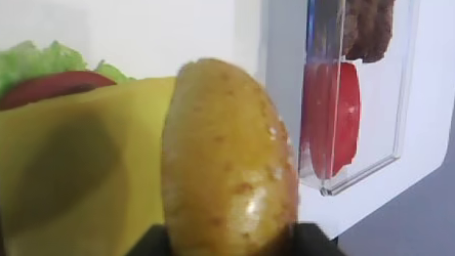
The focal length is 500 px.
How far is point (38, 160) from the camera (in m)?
0.156
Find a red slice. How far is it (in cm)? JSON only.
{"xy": [332, 109], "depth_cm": 32.2}
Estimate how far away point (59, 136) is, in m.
0.159
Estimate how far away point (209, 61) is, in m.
0.121
